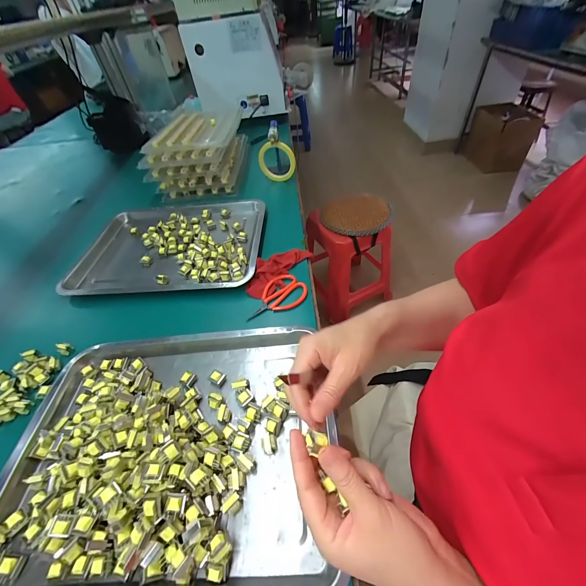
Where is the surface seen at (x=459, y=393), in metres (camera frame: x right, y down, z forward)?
(0.128, 0.077, 0.215)

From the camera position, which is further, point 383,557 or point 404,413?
point 404,413

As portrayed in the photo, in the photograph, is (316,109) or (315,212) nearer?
(315,212)

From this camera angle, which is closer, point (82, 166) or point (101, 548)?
point (101, 548)

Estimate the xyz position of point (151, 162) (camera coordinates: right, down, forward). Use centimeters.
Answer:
(-34.8, -31.9, 68.7)

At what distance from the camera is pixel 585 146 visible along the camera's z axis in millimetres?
1397

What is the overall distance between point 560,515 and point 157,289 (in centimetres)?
54.5

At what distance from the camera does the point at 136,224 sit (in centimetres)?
70.4

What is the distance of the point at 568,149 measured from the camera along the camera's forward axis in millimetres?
1407

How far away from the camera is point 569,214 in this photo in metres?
0.202

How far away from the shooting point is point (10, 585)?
0.881ft

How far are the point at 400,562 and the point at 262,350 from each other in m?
0.273

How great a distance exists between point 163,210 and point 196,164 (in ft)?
0.474

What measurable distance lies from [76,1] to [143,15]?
18.9 cm

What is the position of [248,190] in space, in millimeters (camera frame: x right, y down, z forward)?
(-123, -282, 769)

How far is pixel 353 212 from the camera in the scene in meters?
1.073

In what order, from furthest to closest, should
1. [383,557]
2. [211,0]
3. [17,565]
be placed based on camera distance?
[211,0], [17,565], [383,557]

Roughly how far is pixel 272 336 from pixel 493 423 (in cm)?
28.2

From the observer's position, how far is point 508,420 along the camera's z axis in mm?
182

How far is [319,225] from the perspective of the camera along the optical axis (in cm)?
108.9

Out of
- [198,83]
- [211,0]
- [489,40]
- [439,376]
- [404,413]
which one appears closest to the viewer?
[439,376]

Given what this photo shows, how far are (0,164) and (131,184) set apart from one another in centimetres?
42.6

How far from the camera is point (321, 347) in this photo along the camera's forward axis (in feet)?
0.893
